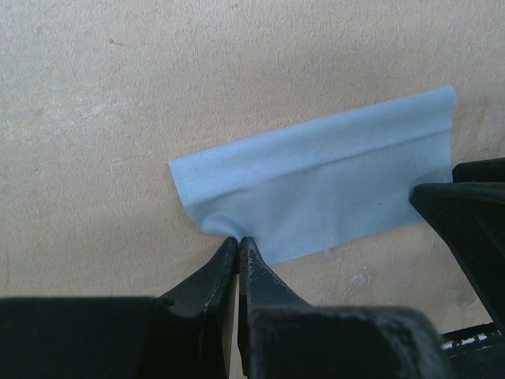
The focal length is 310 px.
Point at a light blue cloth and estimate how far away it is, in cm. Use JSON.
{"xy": [308, 187], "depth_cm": 15.0}
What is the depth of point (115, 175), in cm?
13.5
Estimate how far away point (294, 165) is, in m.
0.145
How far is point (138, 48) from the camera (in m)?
0.123
